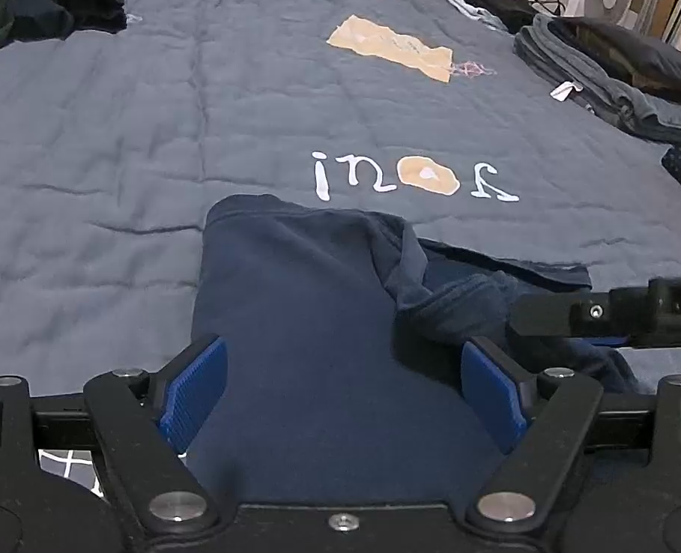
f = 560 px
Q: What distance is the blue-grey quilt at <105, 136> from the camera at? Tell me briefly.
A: Its depth is about 40.4 cm.
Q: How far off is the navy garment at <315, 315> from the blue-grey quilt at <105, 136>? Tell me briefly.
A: My estimate is 24.7 cm.
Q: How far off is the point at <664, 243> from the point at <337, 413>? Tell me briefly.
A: Around 42.1 cm.
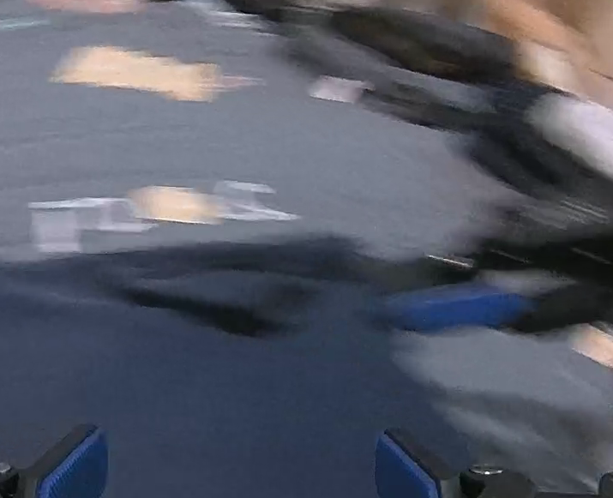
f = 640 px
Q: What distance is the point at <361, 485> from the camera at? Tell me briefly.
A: Its depth is about 25.9 cm.
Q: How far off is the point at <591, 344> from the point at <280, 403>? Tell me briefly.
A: My estimate is 28.2 cm.
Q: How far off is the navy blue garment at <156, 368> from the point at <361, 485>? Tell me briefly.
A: Around 10.9 cm.
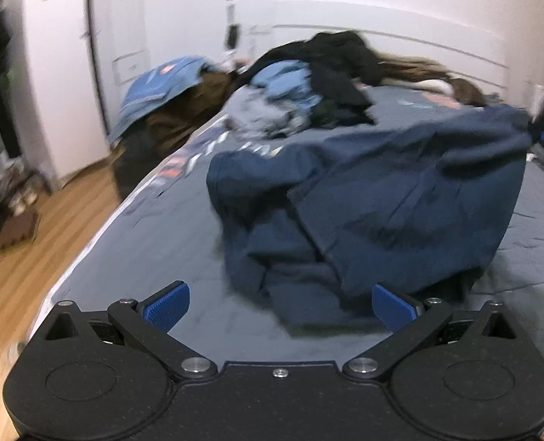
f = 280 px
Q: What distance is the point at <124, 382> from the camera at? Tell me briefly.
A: Its depth is about 5.0 cm.
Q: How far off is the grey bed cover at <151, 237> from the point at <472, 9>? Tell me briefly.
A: My estimate is 228.2 cm.
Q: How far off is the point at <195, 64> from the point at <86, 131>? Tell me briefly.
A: Around 98.2 cm.
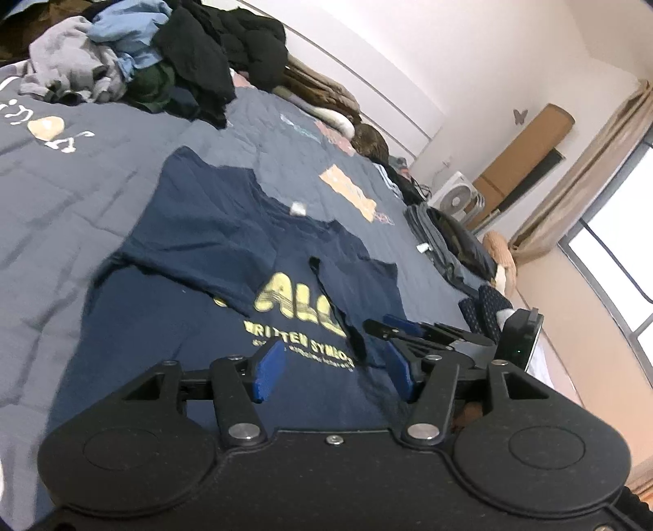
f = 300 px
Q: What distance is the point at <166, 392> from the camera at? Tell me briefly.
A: Its depth is about 6.9 cm.
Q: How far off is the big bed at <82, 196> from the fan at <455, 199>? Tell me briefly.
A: My estimate is 202.4 cm.
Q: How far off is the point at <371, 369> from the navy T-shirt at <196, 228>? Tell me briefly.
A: Around 26.7 cm.
